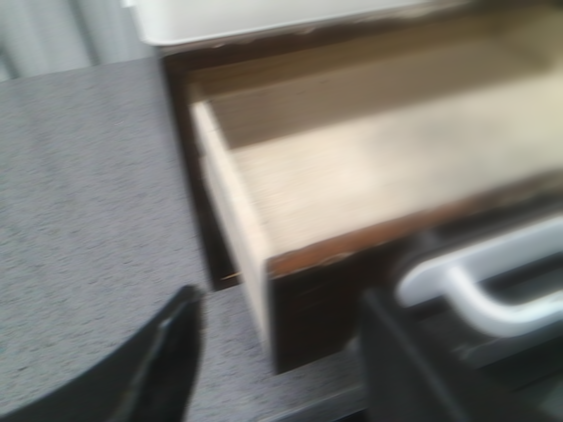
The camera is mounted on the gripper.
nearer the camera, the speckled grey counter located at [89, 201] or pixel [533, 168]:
Pixel [533, 168]
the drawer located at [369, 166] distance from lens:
30.6 centimetres
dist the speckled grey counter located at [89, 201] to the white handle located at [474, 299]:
40.6 centimetres
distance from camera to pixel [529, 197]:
17.6 centimetres
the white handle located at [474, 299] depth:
17.4 centimetres
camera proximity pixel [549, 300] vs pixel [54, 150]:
Pixel [549, 300]
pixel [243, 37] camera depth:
24.9 centimetres
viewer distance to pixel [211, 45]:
24.3 centimetres
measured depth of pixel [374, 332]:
9.9 centimetres
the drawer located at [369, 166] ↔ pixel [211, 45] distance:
13.5 centimetres
